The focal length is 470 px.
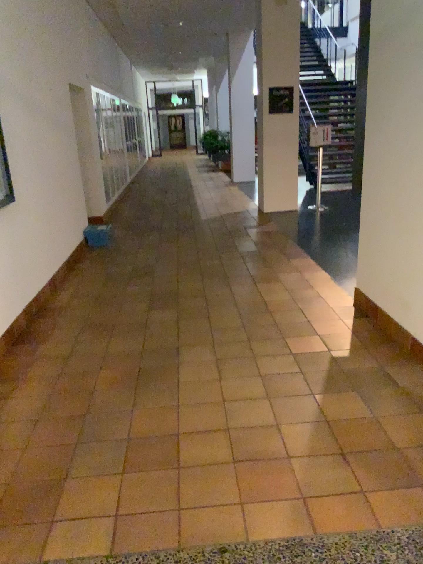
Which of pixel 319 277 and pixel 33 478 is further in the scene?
pixel 319 277

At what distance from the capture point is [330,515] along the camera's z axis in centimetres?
181

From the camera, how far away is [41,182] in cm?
448

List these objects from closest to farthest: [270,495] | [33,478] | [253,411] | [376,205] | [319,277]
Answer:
[270,495]
[33,478]
[253,411]
[376,205]
[319,277]

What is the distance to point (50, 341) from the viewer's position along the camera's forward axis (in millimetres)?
3494

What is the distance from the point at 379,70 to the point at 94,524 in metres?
3.15

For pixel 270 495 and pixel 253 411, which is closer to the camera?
pixel 270 495

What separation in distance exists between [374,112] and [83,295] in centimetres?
294

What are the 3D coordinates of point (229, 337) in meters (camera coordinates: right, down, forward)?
(0.14, 0.45, 3.44)

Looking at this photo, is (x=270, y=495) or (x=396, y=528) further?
(x=270, y=495)

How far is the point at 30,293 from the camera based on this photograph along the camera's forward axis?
3.97 meters

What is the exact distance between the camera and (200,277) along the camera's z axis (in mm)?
4809

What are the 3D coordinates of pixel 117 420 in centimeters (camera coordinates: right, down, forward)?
(-50, 77, 248)

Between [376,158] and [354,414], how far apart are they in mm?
1835

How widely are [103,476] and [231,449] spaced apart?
23.3 inches

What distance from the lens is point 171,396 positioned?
8.84ft

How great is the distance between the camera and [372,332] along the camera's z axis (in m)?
3.34

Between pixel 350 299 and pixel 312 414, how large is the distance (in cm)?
170

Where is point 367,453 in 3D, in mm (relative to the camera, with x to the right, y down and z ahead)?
(715, 809, 2125)

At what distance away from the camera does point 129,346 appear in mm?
3369

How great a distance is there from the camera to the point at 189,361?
10.2 ft

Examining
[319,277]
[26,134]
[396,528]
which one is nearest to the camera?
[396,528]

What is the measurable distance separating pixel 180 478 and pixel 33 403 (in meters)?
1.13
